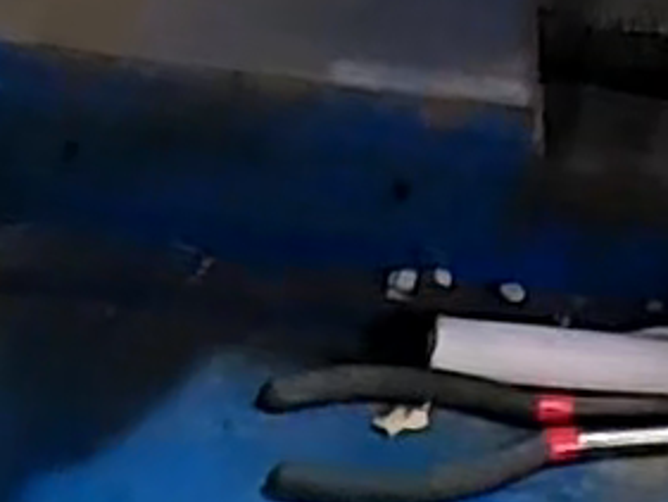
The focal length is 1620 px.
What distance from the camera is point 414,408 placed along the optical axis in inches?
22.16

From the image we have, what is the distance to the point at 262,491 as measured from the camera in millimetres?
524

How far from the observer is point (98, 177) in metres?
0.552

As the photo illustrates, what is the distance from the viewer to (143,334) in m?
0.601

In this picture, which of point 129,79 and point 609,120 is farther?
point 609,120

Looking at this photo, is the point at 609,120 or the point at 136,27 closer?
the point at 136,27

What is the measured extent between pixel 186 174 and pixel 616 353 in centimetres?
16.6

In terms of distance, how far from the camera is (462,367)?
22.51 inches

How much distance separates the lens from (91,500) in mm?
519

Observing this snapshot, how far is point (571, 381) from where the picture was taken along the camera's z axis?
1.872 ft

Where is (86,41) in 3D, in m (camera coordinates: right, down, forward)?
(-0.080, -0.067, 0.528)

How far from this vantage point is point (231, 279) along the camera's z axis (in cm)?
59.7

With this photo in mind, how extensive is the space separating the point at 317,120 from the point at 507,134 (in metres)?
0.062

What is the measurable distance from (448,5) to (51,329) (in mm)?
186

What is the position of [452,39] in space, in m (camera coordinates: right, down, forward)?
(0.041, -0.073, 0.563)

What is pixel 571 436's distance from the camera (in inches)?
21.61

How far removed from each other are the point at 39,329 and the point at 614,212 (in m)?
0.217

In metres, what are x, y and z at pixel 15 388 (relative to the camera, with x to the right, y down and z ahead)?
(-0.113, 0.049, 0.576)

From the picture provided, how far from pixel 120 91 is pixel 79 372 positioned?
112 mm

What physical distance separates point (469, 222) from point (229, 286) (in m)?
0.101
